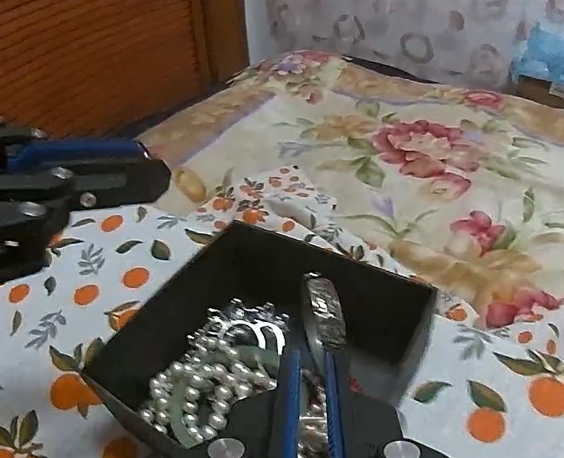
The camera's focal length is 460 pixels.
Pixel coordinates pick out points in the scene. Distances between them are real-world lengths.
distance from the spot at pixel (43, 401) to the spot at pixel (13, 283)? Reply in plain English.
They're about 13.0 cm apart.
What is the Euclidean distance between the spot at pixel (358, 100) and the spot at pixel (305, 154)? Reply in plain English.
About 33.1 cm, straight-line.
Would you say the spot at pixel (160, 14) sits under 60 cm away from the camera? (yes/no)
no
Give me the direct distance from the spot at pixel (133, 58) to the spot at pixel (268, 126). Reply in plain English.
Around 40.0 cm.
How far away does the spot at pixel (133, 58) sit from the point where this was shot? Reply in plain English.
About 107.3 cm from the camera.
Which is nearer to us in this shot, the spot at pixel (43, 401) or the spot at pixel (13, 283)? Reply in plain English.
The spot at pixel (43, 401), by the look of it.
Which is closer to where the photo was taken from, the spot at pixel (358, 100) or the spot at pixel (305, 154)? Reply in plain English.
The spot at pixel (305, 154).
